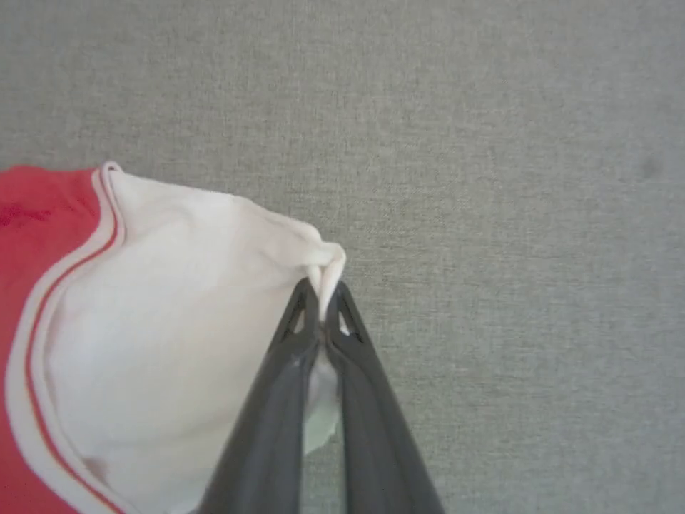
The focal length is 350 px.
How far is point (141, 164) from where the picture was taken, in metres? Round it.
approx. 0.14 m
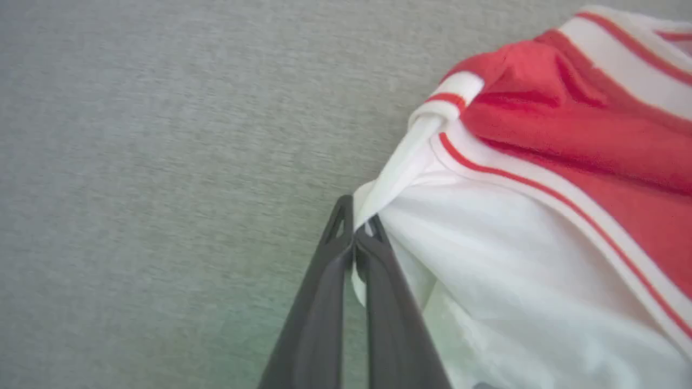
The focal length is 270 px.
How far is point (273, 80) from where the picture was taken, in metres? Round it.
approx. 0.13 m
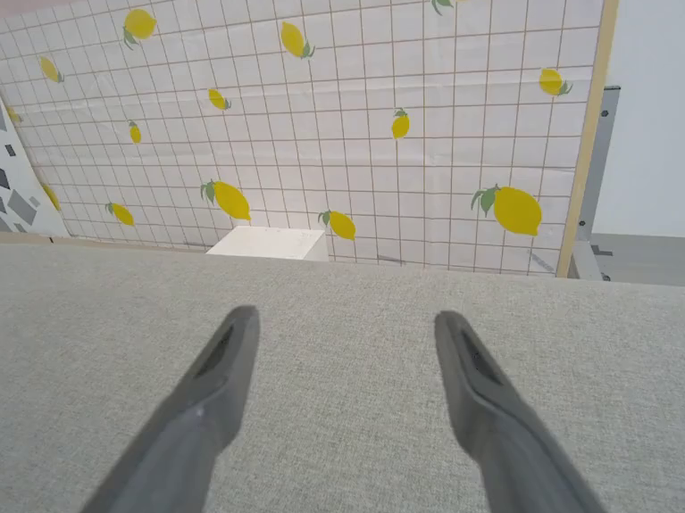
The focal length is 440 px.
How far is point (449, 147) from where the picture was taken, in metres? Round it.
approx. 0.78 m
